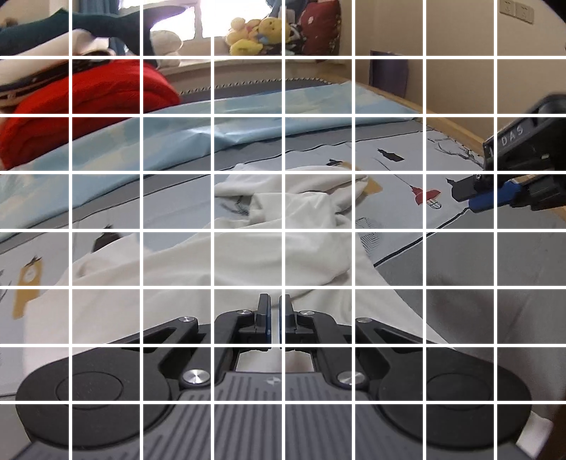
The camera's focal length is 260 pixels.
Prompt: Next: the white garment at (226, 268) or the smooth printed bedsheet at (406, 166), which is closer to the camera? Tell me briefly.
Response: Going with the white garment.

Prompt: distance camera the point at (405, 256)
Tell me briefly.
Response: It's roughly 0.337 m from the lens.

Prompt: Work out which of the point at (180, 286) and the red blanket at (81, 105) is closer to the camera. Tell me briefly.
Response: It looks like the point at (180, 286) is nearer.

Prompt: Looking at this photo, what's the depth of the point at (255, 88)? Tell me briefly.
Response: Estimated at 1.040 m.

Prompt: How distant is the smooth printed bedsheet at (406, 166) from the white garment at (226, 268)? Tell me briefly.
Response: It comes to 0.470 m.

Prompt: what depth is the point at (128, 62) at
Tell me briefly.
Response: Depth: 0.575 m.

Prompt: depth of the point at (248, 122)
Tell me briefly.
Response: 0.660 m.

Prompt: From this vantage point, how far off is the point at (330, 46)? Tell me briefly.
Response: Somewhere near 1.116 m.

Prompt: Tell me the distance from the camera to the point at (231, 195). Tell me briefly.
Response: 0.419 m from the camera.

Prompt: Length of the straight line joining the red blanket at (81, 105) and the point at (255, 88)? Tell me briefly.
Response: Roughly 0.770 m.

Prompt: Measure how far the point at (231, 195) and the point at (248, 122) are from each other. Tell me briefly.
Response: Close to 0.344 m.

